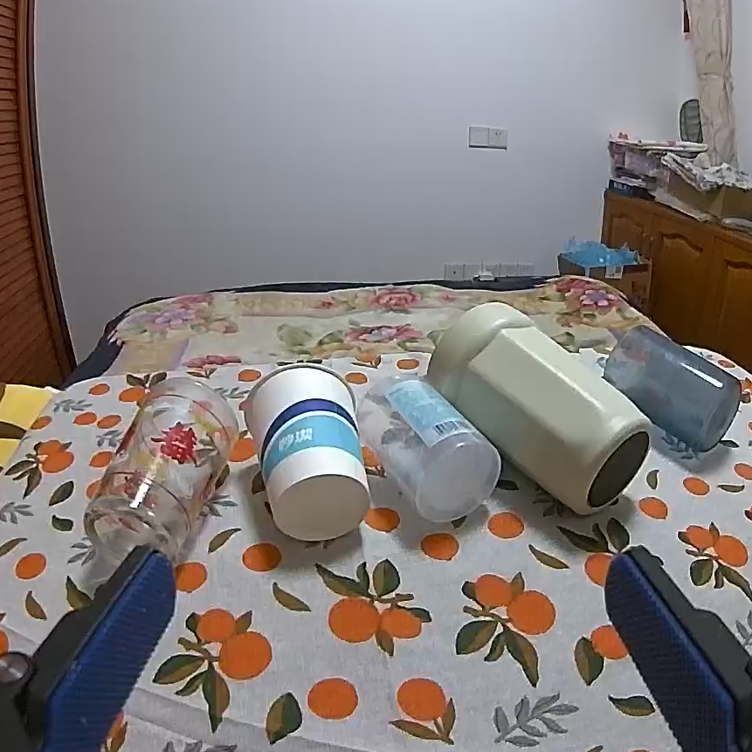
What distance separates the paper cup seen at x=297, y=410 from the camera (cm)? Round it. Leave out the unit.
29
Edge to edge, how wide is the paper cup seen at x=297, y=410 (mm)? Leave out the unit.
54
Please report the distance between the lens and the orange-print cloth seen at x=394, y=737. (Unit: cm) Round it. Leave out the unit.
18
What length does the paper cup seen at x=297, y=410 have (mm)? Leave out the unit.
104
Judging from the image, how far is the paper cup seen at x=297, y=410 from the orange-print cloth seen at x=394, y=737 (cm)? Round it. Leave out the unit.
18
